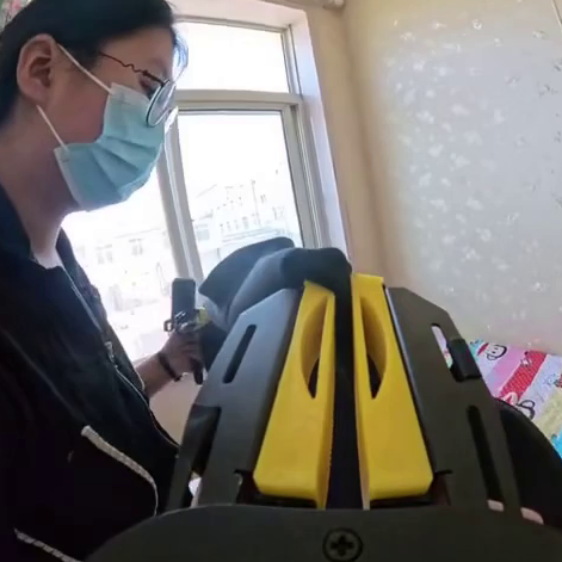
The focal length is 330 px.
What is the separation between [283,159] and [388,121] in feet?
2.218

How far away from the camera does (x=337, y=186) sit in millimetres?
1892

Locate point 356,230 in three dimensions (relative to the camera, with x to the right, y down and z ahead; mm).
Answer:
(449, -306, 1958)

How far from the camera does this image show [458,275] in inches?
63.86

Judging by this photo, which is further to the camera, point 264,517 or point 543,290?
point 543,290

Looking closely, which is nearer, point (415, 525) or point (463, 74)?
point (415, 525)

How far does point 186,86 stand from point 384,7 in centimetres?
125.8

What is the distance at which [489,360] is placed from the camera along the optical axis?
1.369 metres

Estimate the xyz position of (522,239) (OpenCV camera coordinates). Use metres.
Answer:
(1.104, -0.203, 1.261)

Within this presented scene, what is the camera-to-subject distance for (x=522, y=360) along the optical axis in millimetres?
1262

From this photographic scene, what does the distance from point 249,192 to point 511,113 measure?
1431 millimetres

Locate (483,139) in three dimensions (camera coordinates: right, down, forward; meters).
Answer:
(0.939, -0.693, 1.299)

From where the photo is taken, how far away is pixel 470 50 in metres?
1.204

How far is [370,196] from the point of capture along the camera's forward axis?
1.995m

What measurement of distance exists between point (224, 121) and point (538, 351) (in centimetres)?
210.7

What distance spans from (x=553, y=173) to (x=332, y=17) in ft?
5.674

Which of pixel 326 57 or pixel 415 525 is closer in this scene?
pixel 415 525

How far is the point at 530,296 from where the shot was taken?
4.198 feet

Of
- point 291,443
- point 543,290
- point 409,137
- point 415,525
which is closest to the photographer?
point 415,525

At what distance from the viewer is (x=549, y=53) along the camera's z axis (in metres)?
0.893

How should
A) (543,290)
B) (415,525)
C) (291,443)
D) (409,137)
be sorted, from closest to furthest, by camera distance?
(415,525) → (291,443) → (543,290) → (409,137)

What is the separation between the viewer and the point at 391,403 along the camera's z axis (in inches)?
2.75

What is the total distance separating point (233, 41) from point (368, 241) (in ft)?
5.091
